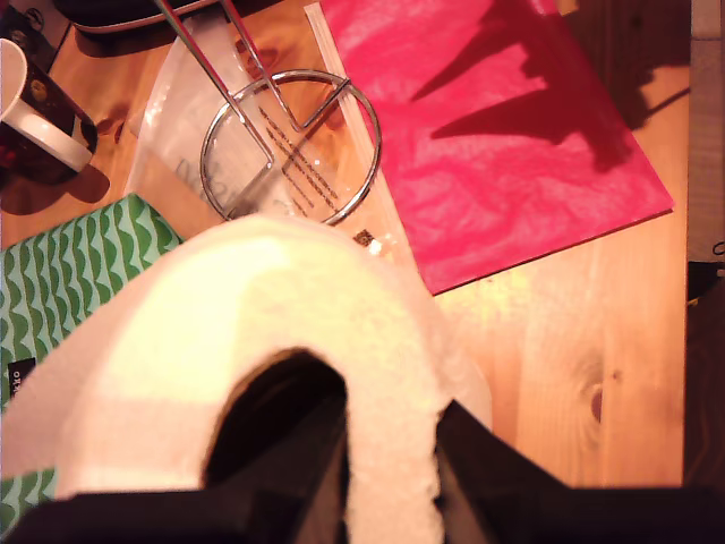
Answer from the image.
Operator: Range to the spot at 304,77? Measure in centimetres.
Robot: 39.9 centimetres.
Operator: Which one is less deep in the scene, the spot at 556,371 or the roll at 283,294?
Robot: The roll at 283,294.
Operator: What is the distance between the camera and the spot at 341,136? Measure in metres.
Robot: 0.377 metres.
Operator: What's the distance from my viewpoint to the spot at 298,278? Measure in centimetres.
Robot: 11.0 centimetres.
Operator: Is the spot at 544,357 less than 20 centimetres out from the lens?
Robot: No.
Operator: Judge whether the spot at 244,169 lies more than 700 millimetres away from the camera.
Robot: No.
